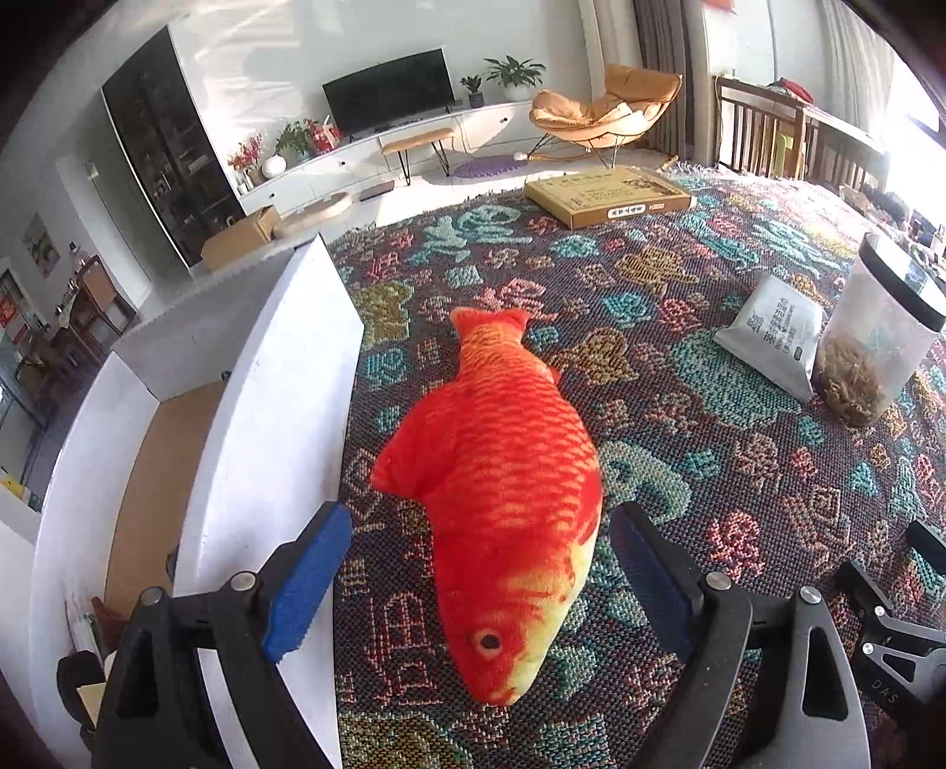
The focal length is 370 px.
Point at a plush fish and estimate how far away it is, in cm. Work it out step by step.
Location: (497, 458)
Edges: (432, 529), (596, 454)
Apparent size = sqrt((596 - 432)**2 + (529 - 454)**2) = 180 px
True size ~ 7.9 cm
Distance from the camera = focal length * true size / apparent size = 370 * 7.9 / 180 = 16.2 cm
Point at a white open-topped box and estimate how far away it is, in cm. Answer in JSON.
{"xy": [277, 321], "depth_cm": 17.4}
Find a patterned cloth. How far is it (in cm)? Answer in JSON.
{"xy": [770, 492], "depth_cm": 16.0}
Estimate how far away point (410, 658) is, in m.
0.151
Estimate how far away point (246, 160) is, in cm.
190.5
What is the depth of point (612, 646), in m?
0.137
